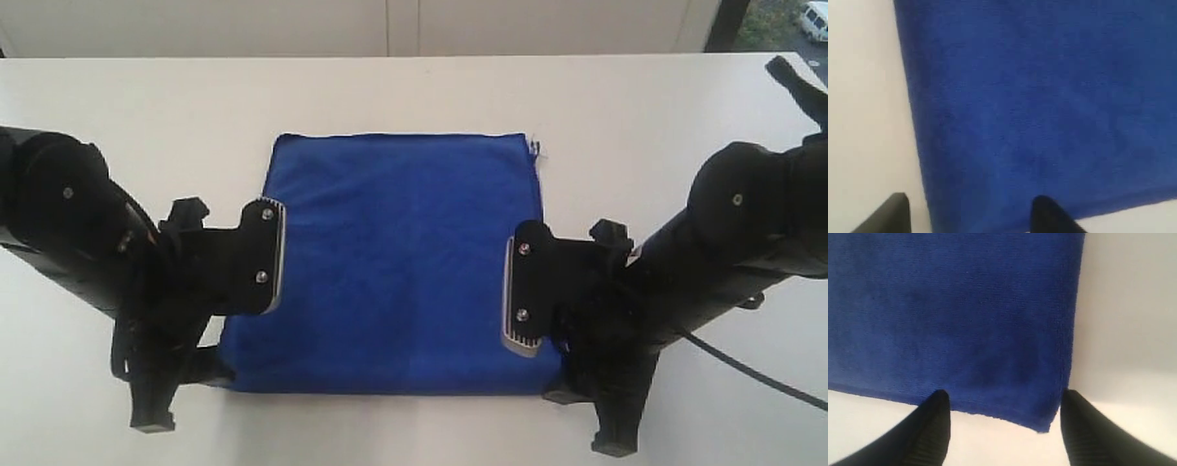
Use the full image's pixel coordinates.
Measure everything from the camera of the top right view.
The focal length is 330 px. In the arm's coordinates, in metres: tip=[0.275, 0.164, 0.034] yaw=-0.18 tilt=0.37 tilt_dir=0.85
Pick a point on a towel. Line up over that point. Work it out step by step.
Towel: pixel (1039, 85)
Where the gripper would land: (957, 202)
Offset right in the image ≈ 0.038 m
Offset up in the image ≈ 0.053 m
Image right, in the arm's axes = (cos(yaw), sin(yaw)) = (cos(-0.18), sin(-0.18)) = (0.984, -0.179)
Image up, in the arm's axes = (-sin(yaw), cos(yaw)) = (0.179, 0.984)
Move = offset right × image right + offset up × image up = 0.038 × (0.984, -0.179) + 0.053 × (0.179, 0.984) = (0.047, 0.045) m
New position = tip + move = (0.275, 0.164) + (0.047, 0.045) = (0.322, 0.209) m
Length of the move = √(0.047² + 0.045²) = 0.065 m
Lined up to begin with (within 0.02 m)? 0.065 ≥ 0.02, so no
